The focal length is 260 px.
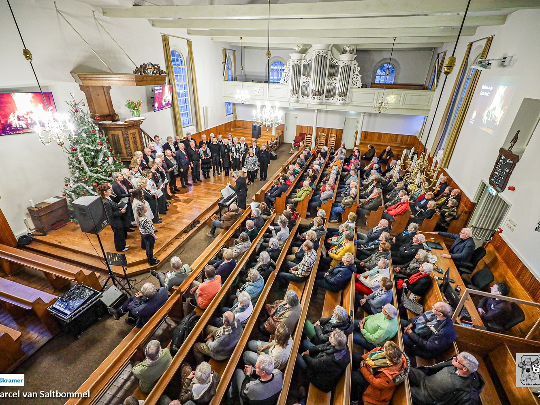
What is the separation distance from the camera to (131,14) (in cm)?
621

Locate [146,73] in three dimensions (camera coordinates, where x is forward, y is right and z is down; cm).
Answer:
(671, -312, -327)

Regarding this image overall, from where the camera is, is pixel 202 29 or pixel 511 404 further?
pixel 202 29

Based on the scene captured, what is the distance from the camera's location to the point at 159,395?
2301 millimetres

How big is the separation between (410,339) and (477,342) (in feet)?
2.85

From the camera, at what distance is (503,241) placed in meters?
4.05

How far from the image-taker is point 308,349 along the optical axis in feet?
9.35

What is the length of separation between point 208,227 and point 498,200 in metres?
5.80

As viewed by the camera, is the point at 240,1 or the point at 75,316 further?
the point at 240,1

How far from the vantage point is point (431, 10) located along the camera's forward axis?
430 cm

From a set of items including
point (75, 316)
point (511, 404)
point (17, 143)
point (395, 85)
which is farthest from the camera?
point (395, 85)

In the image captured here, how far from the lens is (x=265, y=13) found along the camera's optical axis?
5219 mm

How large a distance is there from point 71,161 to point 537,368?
7.84m

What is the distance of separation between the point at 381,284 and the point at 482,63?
17.2 feet

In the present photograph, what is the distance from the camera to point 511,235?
3888 mm

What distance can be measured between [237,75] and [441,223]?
12034mm

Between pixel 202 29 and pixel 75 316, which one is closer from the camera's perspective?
pixel 75 316

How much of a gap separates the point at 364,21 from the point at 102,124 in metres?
6.53

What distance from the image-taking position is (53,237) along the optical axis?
5300 mm

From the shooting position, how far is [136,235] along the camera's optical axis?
5.38 meters

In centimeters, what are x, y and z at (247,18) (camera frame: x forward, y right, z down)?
(571, -49, -405)

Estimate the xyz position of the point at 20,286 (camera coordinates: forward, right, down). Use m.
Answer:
(3.69, -3.43, 1.15)

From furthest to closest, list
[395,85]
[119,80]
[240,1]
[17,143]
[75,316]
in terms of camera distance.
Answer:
[395,85] > [240,1] > [119,80] > [17,143] > [75,316]
